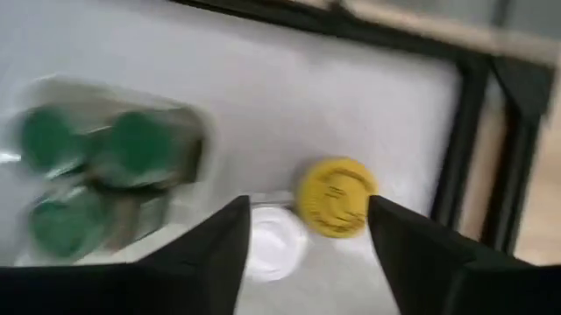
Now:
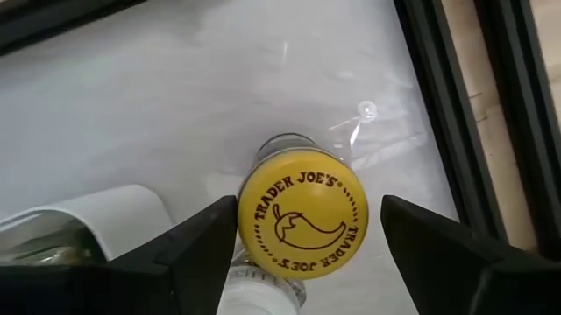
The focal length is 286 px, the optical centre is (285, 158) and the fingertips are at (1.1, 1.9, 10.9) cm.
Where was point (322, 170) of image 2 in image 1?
[360, 173]
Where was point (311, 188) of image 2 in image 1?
[351, 180]
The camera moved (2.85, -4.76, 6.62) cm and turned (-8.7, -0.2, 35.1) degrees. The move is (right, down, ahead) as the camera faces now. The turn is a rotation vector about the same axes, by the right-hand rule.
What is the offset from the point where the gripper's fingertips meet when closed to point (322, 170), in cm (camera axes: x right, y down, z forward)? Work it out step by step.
Same point in image 1: (360, 173)
Lens distortion: small
Corrected for the turn = (360, 173) rotated by (8.7, 0.2, -35.1) degrees = (344, 85)
Shift in y = 85 − 170 = -85 px
Pixels from centre = 85 − 158 = -73 px
Depth = (focal length × move down − pixels from centre × move ahead) ÷ shift = (286 × (-4.76) − (-73) × 6.62) ÷ (-85) = (-1361.36 − (-483.26)) ÷ (-85) = -878.1 ÷ (-85) = 10.3 cm
Right of the camera = (x − centre x) × depth ÷ focal length = (322 − 285) × 10.3 ÷ 286 = 1.3 cm
Down from the camera = (y − centre y) × depth ÷ focal length = (170 − 158) × 10.3 ÷ 286 = 0.4 cm
Offset = (right, down, depth) − fingertips = (1.3, 0.4, 10.3) − (1.1, 1.9, 10.9) = (0.2, -1.5, -0.6) cm
Between the fingers? maybe
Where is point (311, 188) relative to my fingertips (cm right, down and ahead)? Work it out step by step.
Same point in image 1: (351, 180)
Lens distortion: small
Corrected for the turn = (351, 180) rotated by (8.7, 0.2, -35.1) degrees = (340, 96)
Shift in y = 96 − 188 = -92 px
Pixels from centre = 96 − 158 = -62 px
Depth = (focal length × move down − pixels from centre × move ahead) ÷ shift = (286 × (-4.76) − (-62) × 6.62) ÷ (-92) = (-1361.36 − (-410.44)) ÷ (-92) = -950.92 ÷ (-92) = 10.3 cm
Right of the camera = (x − centre x) × depth ÷ focal length = (311 − 285) × 10.3 ÷ 286 = 0.9 cm
Down from the camera = (y − centre y) × depth ÷ focal length = (188 − 158) × 10.3 ÷ 286 = 1.1 cm
Offset = (right, down, depth) − fingertips = (0.9, 1.1, 10.3) − (1.1, 1.9, 10.9) = (-0.2, -0.8, -0.6) cm
Between the fingers? yes
